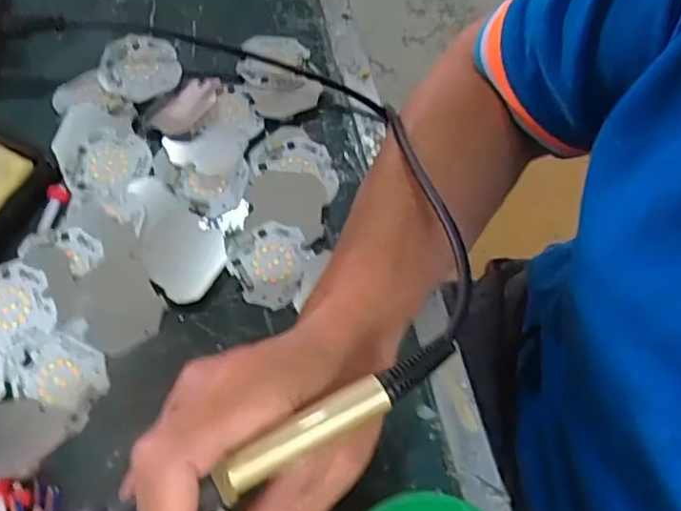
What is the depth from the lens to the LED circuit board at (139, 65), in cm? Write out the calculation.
Opposite edges: (97, 69), (182, 69)
Actual size across the line of sight ≈ 5.6 cm
Size in pixels = 182 − 97 = 85 px
Focal length ≈ 630 px
Depth = focal length × actual size / size in pixels = 630 × 5.6 / 85 = 41.5 cm
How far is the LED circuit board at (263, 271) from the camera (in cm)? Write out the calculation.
Opposite edges: (271, 220), (271, 311)
Actual size across the line of sight ≈ 5.1 cm
Size in pixels = 311 − 220 = 91 px
Depth = focal length × actual size / size in pixels = 630 × 5.1 / 91 = 35.3 cm
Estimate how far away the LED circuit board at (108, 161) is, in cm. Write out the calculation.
Opposite edges: (76, 165), (151, 165)
Actual size across the line of sight ≈ 4.6 cm
Size in pixels = 151 − 76 = 75 px
Depth = focal length × actual size / size in pixels = 630 × 4.6 / 75 = 38.6 cm
